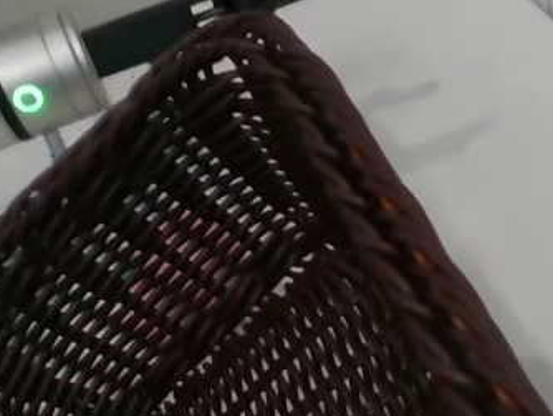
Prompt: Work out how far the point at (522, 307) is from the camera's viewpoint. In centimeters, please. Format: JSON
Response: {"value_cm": 47.7}

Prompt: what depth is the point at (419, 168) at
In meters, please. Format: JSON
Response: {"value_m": 0.584}

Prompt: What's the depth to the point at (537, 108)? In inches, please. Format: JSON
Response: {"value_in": 23.7}

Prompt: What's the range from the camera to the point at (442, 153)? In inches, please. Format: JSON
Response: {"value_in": 23.2}

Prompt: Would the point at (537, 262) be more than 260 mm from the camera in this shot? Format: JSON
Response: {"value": true}

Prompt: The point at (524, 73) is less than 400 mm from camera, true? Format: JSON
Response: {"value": false}

